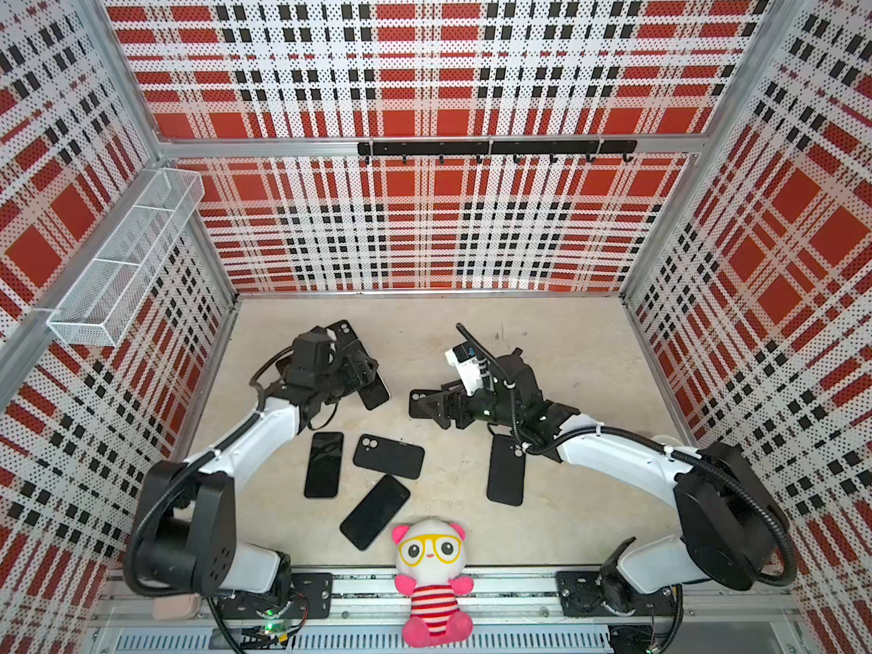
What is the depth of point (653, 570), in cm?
58.1
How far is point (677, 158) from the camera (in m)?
0.96
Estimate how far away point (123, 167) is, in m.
0.83
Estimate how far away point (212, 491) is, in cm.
43.3
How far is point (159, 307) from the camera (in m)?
0.95
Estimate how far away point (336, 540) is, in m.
0.81
